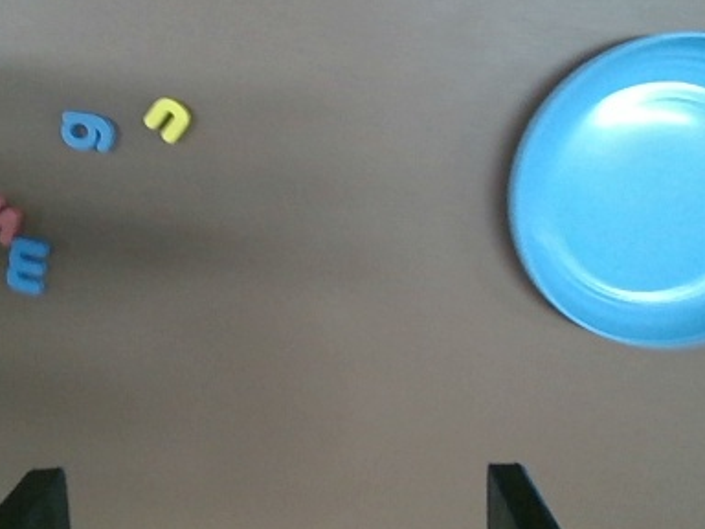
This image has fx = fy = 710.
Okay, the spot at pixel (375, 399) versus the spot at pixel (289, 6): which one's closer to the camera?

the spot at pixel (289, 6)

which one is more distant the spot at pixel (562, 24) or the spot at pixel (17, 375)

the spot at pixel (17, 375)

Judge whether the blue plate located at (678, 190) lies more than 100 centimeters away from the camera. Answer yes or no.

no

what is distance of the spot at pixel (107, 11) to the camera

43.4 centimeters

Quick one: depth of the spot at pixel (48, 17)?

43.6 centimeters

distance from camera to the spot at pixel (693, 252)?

47.0 centimeters

